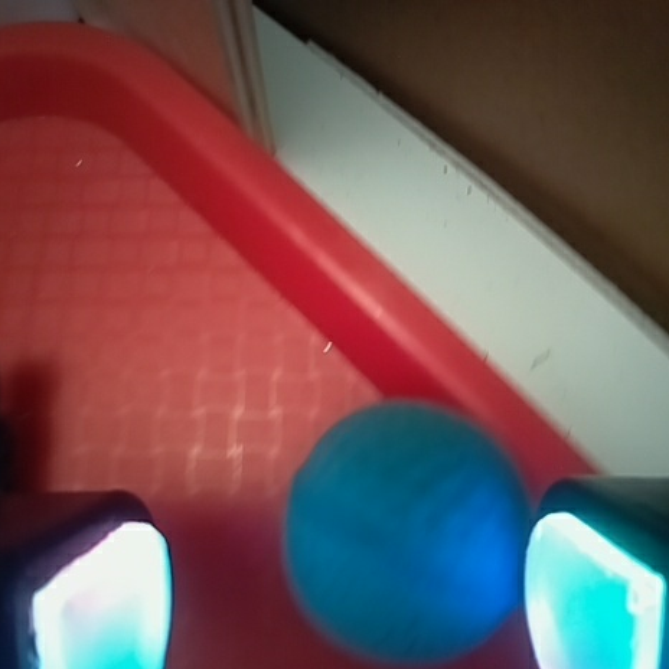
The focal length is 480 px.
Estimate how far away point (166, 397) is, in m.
0.10
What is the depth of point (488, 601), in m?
0.06
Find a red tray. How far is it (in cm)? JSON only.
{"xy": [180, 352], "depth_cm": 10.4}
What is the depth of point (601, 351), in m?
0.11
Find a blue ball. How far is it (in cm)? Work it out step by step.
Position in the image: (408, 511)
Edge pixels: (392, 662), (419, 404)
Size in the image = √((419 - 392)² + (662 - 404)²) = 259 px
Actual size ≈ 3.7 cm
Depth = focal length × actual size / size in the image = 480 × 3.7 / 259 = 6.9 cm
